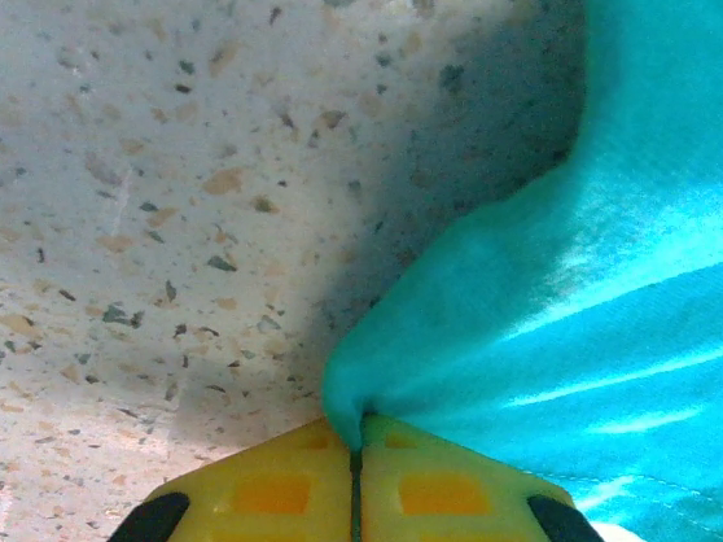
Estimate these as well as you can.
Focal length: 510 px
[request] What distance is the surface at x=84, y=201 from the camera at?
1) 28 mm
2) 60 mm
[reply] 2
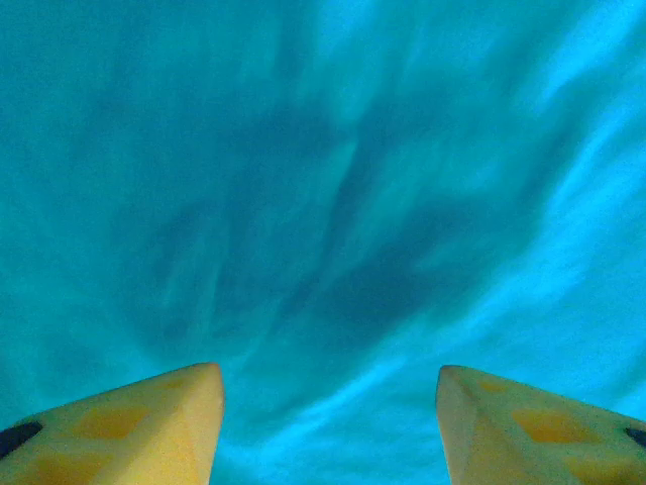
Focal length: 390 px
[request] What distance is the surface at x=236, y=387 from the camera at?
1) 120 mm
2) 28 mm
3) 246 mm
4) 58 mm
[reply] 1
